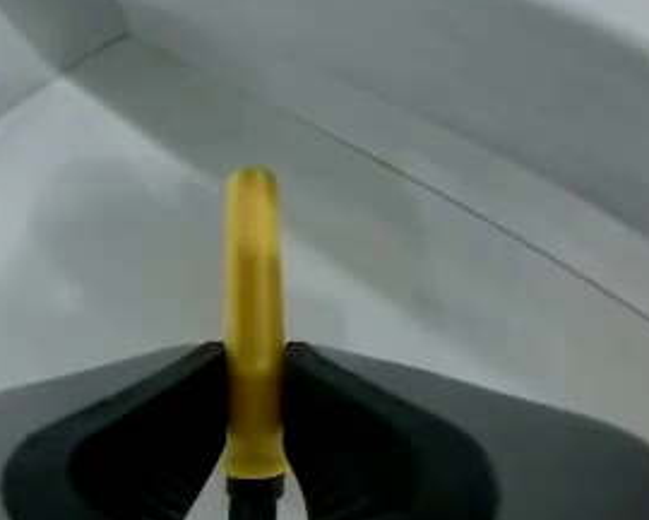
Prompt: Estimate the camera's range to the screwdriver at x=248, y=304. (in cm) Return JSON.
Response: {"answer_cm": 10.9}

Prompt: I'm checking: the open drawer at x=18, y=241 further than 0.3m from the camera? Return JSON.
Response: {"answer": false}

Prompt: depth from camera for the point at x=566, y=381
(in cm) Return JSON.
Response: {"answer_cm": 14.2}

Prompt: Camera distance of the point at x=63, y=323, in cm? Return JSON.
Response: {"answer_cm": 13.0}

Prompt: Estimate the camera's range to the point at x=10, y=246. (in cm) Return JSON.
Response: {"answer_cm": 13.9}

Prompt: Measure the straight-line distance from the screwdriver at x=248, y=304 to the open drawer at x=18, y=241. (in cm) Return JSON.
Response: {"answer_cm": 13.1}

